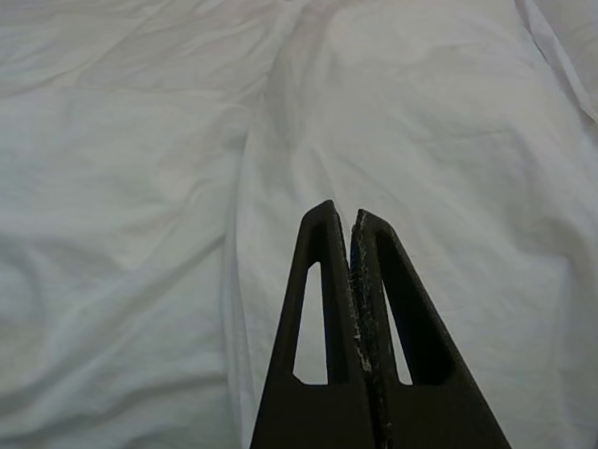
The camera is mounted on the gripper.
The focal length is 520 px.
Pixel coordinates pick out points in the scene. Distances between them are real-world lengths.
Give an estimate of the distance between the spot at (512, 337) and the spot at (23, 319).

Roughly 36.7 centimetres in a straight line.

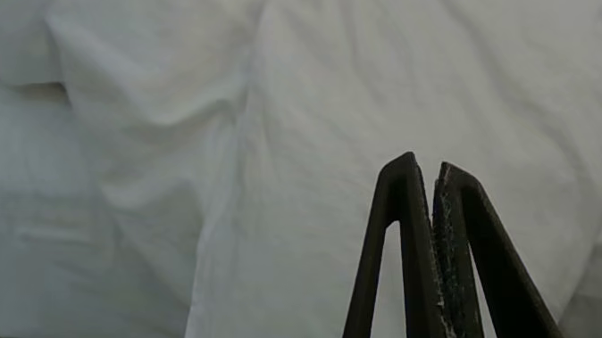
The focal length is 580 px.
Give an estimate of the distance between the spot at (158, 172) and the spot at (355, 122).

Roughly 17.6 centimetres in a straight line.

